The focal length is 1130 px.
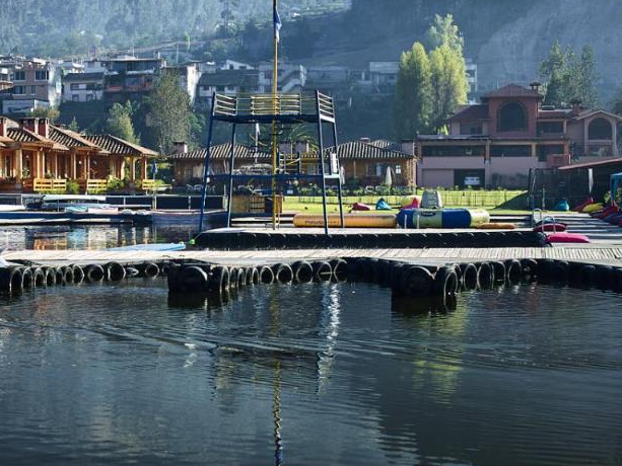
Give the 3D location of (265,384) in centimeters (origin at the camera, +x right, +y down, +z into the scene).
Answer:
(-81, 268, 1995)

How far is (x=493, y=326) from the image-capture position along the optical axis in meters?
27.7

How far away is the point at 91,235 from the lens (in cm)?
6183

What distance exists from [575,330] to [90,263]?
1678 cm

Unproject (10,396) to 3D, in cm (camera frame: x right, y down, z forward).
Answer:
(-502, 275, 1847)

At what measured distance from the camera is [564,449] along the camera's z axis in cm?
1549

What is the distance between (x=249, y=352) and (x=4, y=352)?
5.11 meters

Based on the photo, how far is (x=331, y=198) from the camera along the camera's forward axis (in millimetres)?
78052

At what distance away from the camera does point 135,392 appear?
19.0 m

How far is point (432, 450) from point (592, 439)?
2.38m

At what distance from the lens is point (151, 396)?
18691mm

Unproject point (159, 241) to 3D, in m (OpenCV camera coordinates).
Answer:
(-7.70, 0.44, 57.20)

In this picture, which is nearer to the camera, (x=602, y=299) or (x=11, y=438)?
(x=11, y=438)

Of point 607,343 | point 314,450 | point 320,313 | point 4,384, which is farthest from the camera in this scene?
point 320,313

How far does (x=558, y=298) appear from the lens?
33.9 meters

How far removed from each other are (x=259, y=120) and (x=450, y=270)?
11861 millimetres

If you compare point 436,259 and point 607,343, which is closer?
point 607,343

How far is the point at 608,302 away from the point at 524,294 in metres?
2.74

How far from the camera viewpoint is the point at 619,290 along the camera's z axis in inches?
1397

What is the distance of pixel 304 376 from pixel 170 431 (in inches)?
199

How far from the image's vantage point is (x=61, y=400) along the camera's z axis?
716 inches

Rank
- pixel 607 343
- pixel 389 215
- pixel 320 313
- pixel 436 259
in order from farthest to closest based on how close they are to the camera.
pixel 389 215 → pixel 436 259 → pixel 320 313 → pixel 607 343
